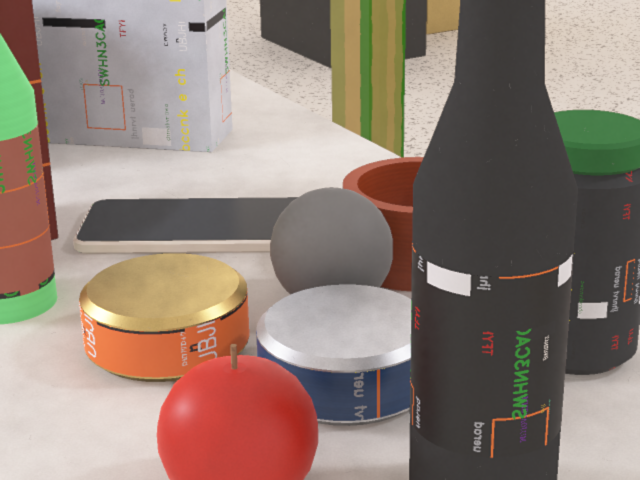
* **the can @ [343, 350] distance from viewpoint:** 54.6 centimeters.
* **camera range to the point at [609, 420]:** 55.3 centimeters.
* **spatial distance the can @ [343, 350] to the ball @ [331, 241]:** 9.1 centimeters.
* **the point at [576, 410] → the phone @ [179, 225] length:** 29.7 centimeters.
